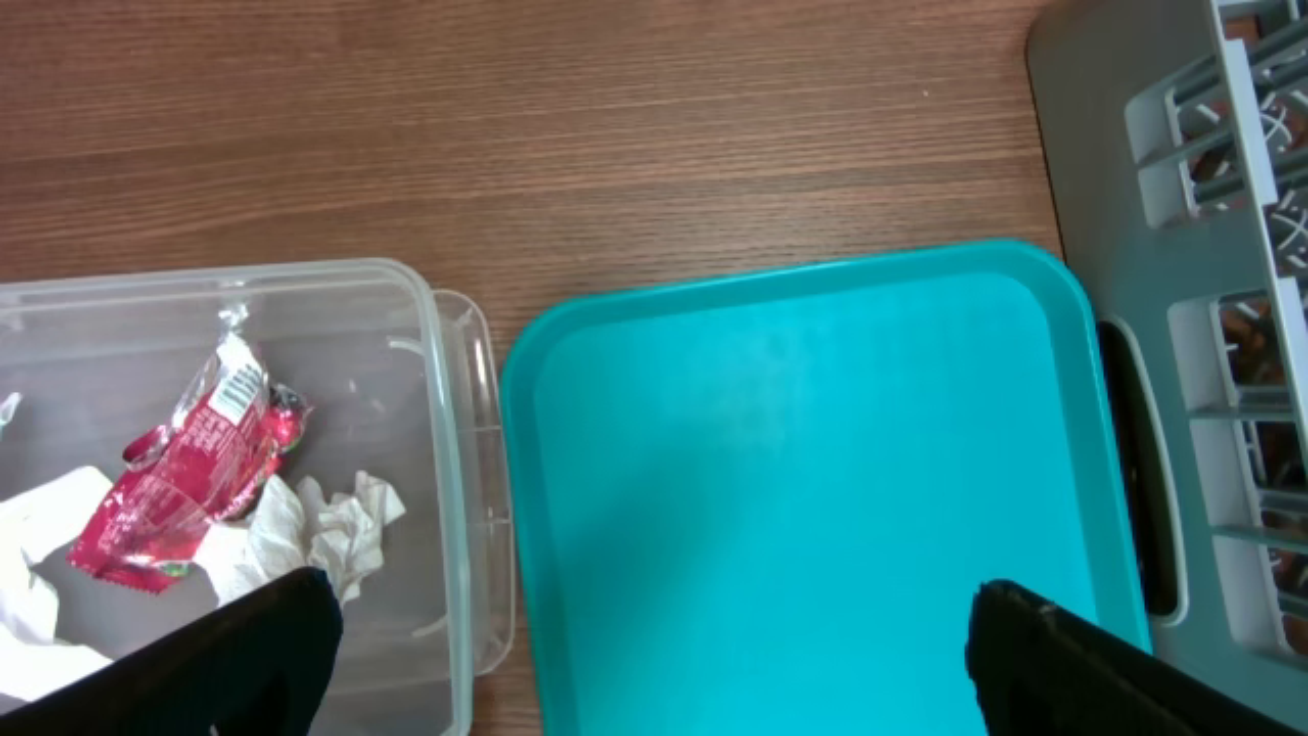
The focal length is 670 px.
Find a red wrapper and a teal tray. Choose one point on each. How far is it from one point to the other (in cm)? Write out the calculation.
Red wrapper: pixel (201, 461), depth ≈ 29.8 cm
Teal tray: pixel (810, 436), depth ≈ 34.3 cm
Offset in the image plane ≈ 28.5 cm
Depth offset = 34.3 - 29.8 = 4.5 cm
Distance = sqrt(offset in the image plane^2 + depth offset^2) = sqrt(28.5^2 + 4.5^2) = 28.9 cm
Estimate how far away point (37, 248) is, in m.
0.336
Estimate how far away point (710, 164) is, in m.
0.352
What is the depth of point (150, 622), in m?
0.319
